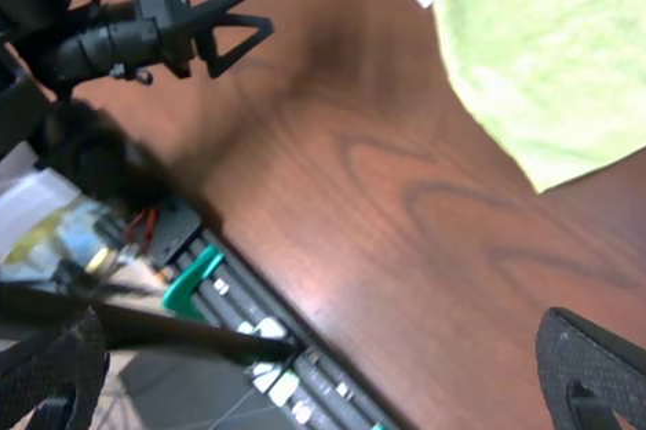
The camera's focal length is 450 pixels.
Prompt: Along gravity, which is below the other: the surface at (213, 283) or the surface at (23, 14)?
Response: the surface at (213, 283)

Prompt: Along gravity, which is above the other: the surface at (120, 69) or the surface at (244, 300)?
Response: the surface at (120, 69)

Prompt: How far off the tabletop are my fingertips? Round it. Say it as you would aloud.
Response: thirty-two centimetres

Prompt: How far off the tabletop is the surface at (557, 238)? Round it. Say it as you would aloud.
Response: zero centimetres

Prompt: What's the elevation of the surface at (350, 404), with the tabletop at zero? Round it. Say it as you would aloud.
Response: two centimetres

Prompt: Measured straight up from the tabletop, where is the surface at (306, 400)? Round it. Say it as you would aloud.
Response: two centimetres

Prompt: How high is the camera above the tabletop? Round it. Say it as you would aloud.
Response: forty-two centimetres

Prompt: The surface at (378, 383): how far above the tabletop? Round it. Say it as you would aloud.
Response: zero centimetres

